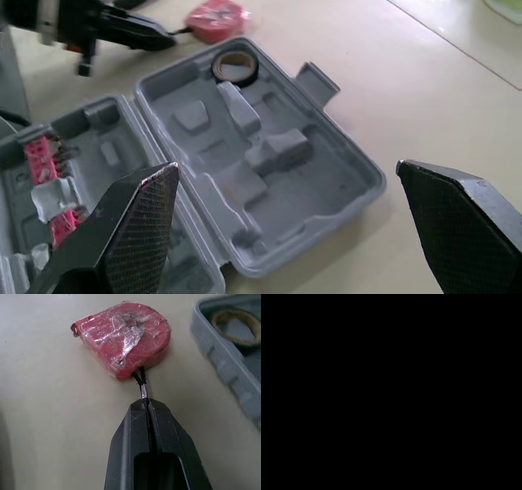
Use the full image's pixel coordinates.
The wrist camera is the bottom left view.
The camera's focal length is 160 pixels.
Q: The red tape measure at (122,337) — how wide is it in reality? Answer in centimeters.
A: ~5.7 cm
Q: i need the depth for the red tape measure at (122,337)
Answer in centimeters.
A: ~10.7 cm
